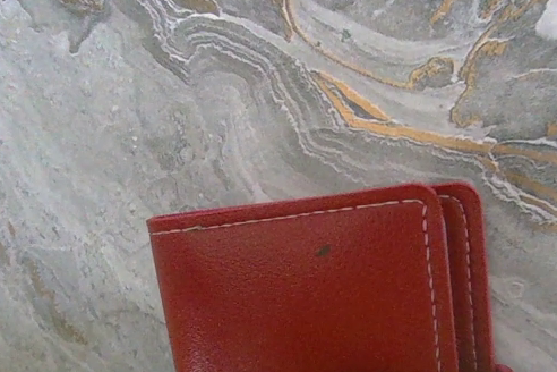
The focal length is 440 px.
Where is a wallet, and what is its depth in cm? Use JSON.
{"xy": [288, 294], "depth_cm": 9.0}
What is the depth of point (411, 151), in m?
0.100
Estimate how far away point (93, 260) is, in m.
0.135
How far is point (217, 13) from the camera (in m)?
0.111
